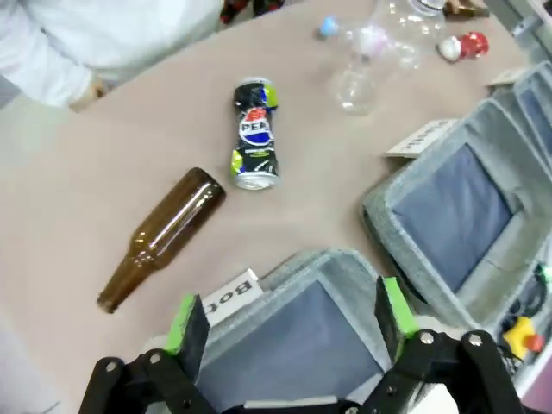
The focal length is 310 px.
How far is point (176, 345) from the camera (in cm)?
10.2
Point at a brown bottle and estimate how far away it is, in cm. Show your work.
Location: (191, 203)
Edges: (139, 227), (174, 257)
Apparent span = sqrt((174 - 139)^2 + (257 - 227)^2) = 46 px
Physical span: about 5.0 cm
Depth = focal length * physical span / apparent span = 310 * 5.0 / 46 = 33.7 cm
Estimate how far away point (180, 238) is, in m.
0.329
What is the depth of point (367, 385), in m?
0.359
